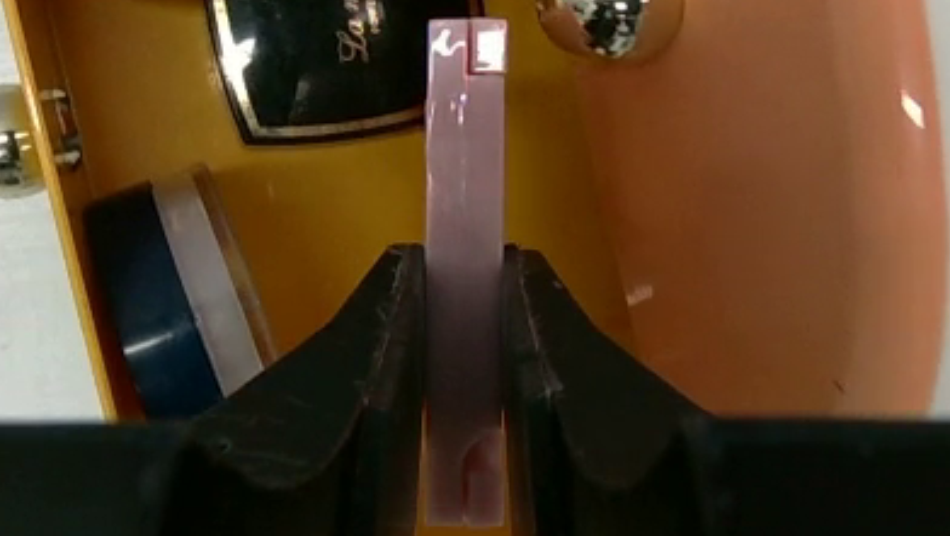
Q1. If the pink palette located at (466,141) were moved slightly rightward in the frame, would it get farther from the blue compact located at (168,287) in the image?
a. yes
b. no
A1. a

Q2. Scanning this photo from top to bottom, which do you reach first, the blue compact located at (168,287) or the pink palette located at (466,141)?
a. the blue compact
b. the pink palette
A2. b

Q3. Suppose two grippers wait at opposite side edges of the image. Which one, left or right, has the shorter reach to the blue compact located at (168,287)?
a. right
b. left
A3. b

